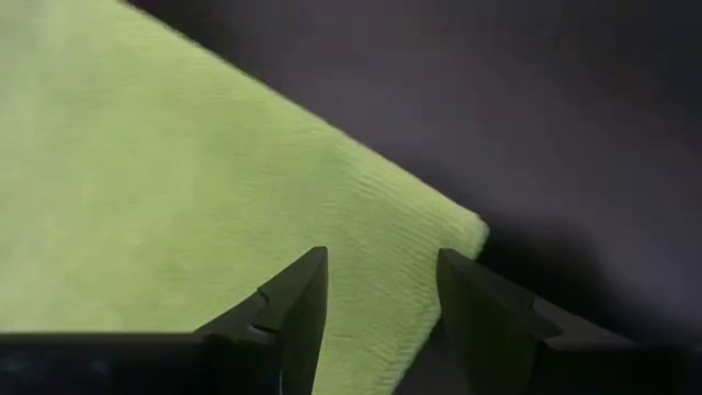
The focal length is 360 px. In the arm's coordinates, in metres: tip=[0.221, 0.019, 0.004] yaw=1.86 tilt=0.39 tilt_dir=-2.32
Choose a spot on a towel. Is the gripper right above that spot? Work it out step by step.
Towel: pixel (466, 229)
Where the gripper would land: (391, 250)
Gap right in the picture ≈ 0.025 m
Gap up in the picture ≈ 0.008 m
Picture right, in the arm's axes = (cos(yaw), sin(yaw)) = (cos(1.86), sin(1.86)) = (-0.285, 0.958)
Picture up, in the arm's axes = (-sin(yaw), cos(yaw)) = (-0.958, -0.285)
Move = gap right × picture right + gap up × picture up = 0.025 × (-0.285, 0.958) + 0.008 × (-0.958, -0.285) = (-0.015, 0.022) m
New position = tip + move = (0.221, 0.019) + (-0.015, 0.022) = (0.206, 0.041) m
Distance to move = √((-0.015)² + 0.022²) = 0.027 m
Lined up (within 0.02 m)? 0.027 ≥ 0.02, so no
